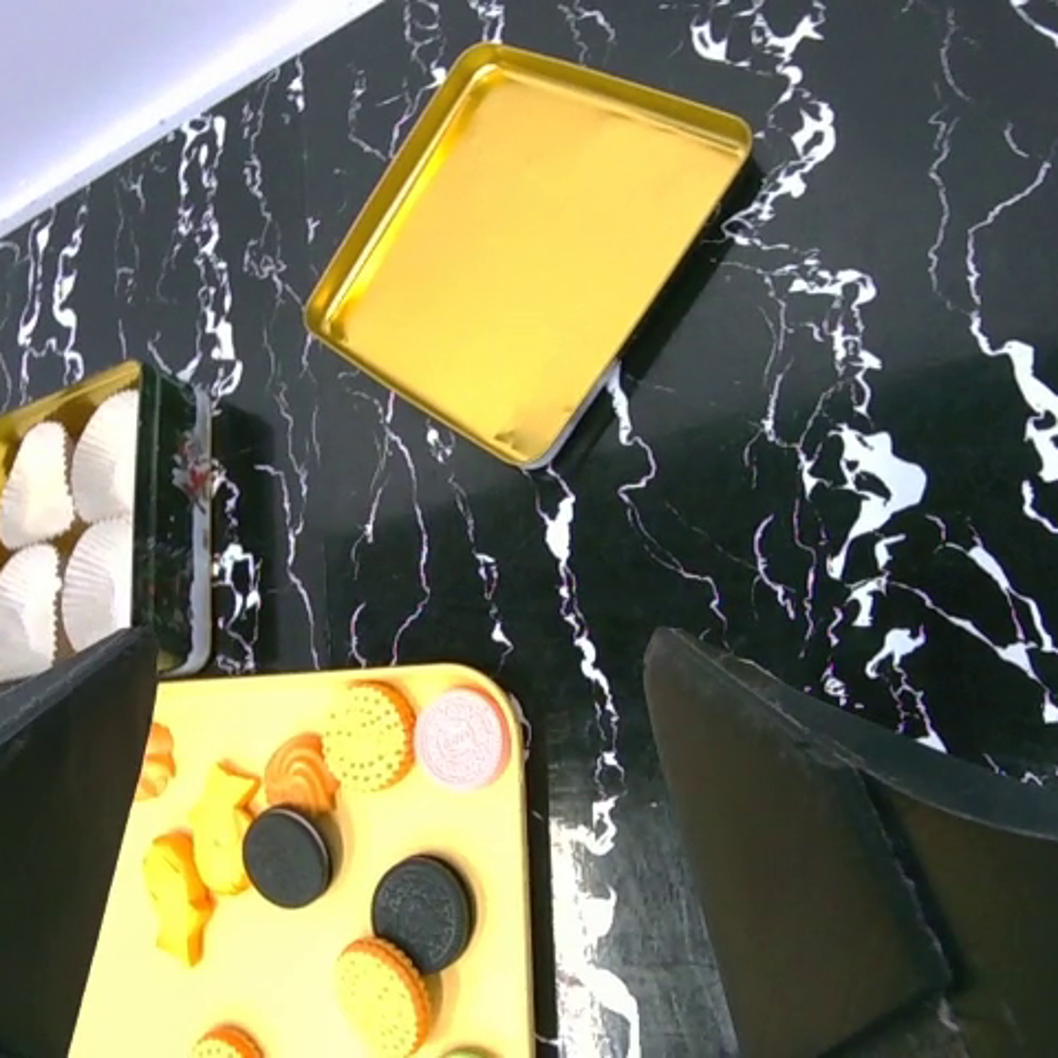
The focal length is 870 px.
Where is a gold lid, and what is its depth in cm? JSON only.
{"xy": [532, 243], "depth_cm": 41.5}
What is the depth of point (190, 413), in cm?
48.8
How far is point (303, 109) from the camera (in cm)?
52.3
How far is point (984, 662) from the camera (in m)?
0.29
